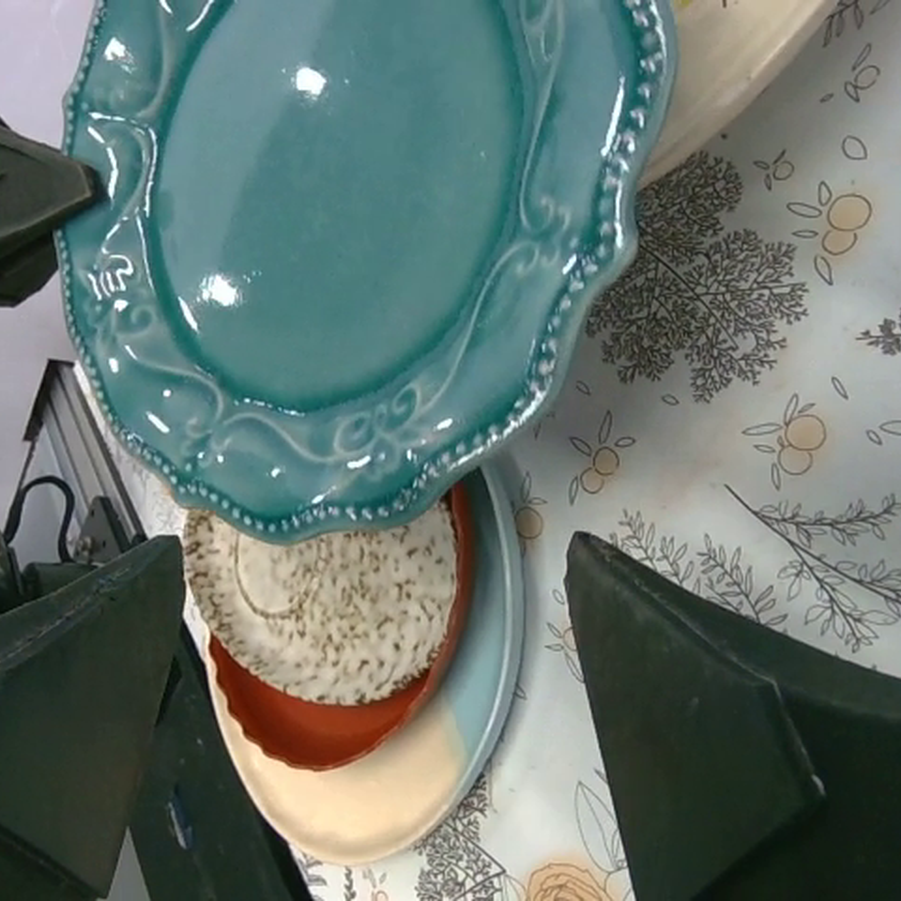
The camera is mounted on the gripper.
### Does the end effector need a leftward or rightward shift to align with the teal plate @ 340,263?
left

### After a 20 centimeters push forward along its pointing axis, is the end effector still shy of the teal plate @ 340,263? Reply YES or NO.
NO

